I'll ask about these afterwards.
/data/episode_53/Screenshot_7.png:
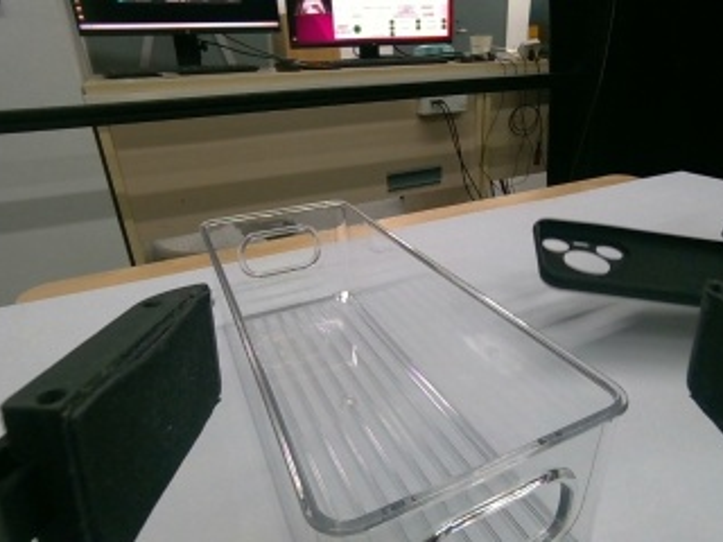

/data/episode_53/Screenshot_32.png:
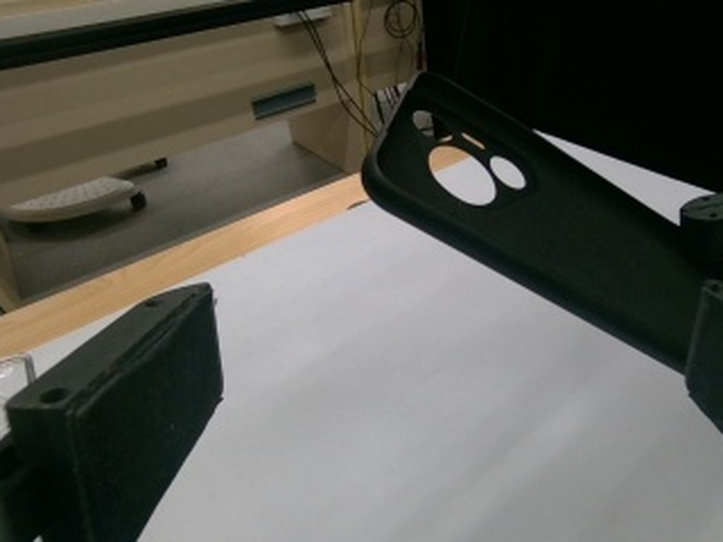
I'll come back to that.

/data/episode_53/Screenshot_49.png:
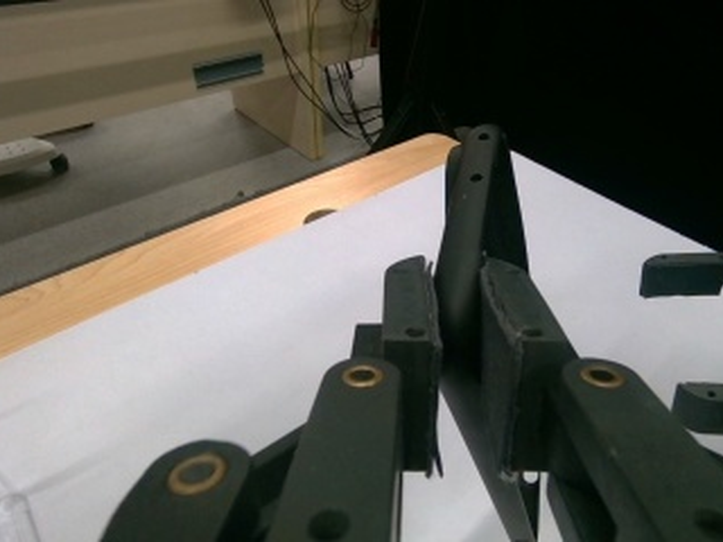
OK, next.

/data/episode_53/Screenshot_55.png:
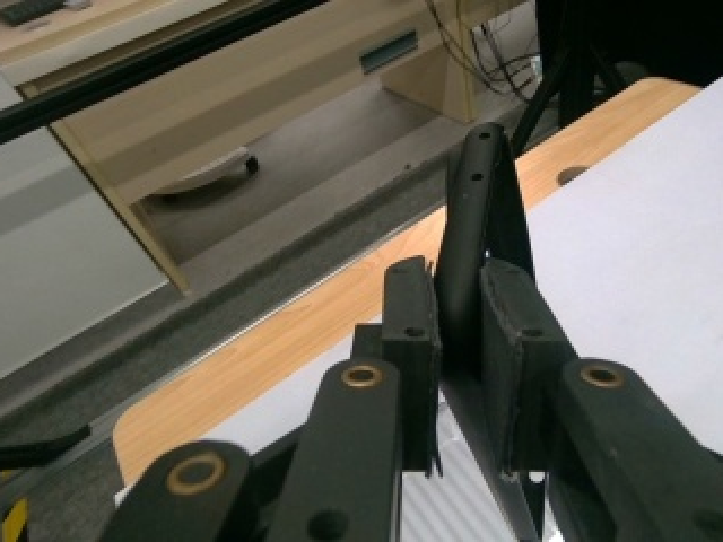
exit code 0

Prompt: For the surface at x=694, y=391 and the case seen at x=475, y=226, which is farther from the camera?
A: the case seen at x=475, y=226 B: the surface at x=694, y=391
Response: B

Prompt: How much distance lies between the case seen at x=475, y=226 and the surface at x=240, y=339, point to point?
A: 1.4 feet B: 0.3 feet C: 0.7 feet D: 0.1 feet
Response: A

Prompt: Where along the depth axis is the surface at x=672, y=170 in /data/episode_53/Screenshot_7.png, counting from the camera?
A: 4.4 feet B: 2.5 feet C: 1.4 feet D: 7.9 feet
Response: A

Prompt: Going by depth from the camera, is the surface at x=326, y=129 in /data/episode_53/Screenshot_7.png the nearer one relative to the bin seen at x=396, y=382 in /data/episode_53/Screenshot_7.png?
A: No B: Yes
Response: A

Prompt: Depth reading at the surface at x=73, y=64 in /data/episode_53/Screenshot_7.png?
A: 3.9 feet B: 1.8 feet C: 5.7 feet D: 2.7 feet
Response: A

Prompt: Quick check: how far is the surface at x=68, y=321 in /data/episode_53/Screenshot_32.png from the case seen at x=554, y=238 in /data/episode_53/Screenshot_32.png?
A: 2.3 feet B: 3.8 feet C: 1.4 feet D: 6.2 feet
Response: C

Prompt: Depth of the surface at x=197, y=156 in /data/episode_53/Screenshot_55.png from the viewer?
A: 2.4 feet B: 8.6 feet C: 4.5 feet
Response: C

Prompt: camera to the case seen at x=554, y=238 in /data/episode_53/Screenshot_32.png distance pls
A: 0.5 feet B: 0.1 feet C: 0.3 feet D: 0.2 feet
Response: A

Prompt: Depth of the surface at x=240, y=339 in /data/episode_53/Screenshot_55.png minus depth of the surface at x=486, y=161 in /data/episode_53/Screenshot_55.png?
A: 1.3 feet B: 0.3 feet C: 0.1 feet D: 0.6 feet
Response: A

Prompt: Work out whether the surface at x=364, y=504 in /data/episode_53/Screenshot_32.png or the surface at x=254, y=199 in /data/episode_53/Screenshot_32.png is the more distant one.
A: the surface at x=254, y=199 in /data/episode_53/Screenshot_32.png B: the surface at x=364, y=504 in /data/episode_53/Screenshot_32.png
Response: A

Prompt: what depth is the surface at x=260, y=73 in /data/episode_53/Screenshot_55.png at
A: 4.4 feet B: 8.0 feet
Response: A

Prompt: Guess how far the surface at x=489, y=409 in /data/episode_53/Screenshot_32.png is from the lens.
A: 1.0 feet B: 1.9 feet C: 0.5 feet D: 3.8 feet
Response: A

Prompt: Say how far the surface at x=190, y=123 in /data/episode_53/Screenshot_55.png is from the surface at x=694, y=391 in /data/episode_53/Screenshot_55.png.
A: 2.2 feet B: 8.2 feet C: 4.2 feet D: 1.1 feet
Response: C

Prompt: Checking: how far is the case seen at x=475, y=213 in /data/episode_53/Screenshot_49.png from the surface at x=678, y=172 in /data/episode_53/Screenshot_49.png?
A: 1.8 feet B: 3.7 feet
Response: B

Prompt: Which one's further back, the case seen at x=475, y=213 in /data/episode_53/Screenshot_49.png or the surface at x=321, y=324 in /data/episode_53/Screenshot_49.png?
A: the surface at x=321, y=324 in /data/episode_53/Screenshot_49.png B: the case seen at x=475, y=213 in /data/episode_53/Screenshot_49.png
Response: A

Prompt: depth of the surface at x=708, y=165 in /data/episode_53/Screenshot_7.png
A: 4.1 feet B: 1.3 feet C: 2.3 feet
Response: A

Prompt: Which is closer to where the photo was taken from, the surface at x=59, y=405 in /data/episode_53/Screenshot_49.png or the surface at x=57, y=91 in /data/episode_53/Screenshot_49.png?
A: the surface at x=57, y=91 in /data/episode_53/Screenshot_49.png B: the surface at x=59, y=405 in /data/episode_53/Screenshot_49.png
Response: B

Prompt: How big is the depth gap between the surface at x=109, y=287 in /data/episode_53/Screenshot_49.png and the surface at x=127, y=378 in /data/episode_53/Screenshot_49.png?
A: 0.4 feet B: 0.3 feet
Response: B

